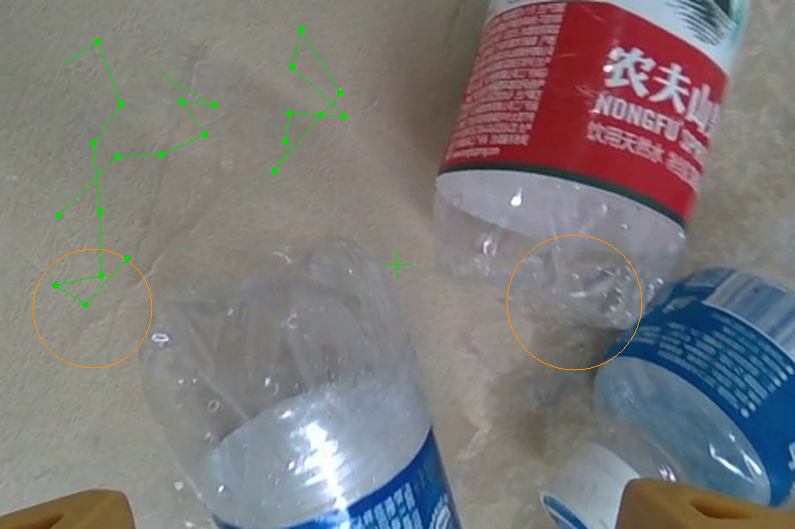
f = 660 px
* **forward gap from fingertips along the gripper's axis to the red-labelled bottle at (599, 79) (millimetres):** 73
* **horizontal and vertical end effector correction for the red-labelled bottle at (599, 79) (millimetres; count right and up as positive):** +48, +49
